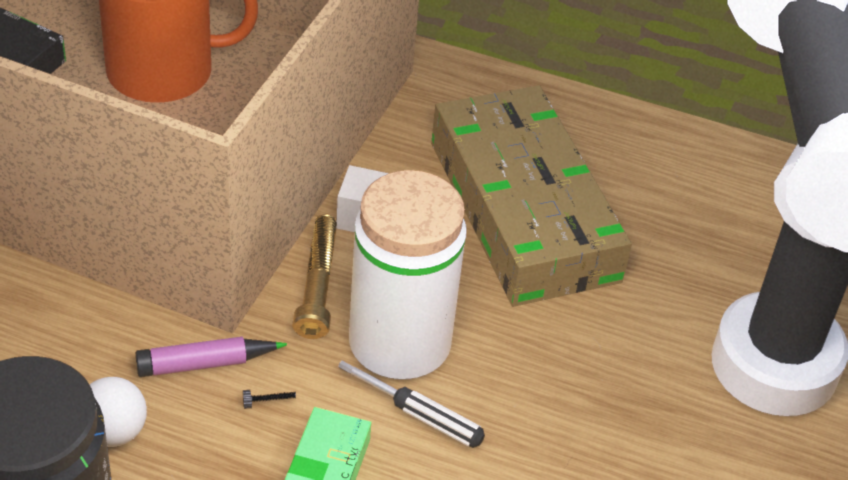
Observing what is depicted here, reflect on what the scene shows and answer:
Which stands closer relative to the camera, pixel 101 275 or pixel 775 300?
pixel 775 300

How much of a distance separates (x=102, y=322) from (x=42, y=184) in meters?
0.10

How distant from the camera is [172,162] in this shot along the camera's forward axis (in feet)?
3.13

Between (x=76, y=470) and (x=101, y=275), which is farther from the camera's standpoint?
(x=101, y=275)

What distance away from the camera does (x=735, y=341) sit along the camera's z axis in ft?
3.38

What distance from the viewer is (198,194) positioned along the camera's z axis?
3.167 feet

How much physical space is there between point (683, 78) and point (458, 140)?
1555mm

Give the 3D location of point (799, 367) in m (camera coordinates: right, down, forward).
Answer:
(0.242, 0.082, 1.018)

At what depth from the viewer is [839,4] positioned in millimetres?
817

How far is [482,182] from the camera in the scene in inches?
43.47

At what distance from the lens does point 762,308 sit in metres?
1.01

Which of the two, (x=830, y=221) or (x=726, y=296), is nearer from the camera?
(x=830, y=221)

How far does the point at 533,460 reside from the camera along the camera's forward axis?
0.99 m

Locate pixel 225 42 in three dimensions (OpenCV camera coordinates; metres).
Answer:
(-0.152, -0.151, 1.210)

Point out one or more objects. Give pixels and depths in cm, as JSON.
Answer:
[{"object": "bolt", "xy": [317, 282], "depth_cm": 105.8}]

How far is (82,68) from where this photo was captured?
121.4 centimetres

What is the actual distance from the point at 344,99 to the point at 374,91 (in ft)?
0.21

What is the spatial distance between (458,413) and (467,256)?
138 mm
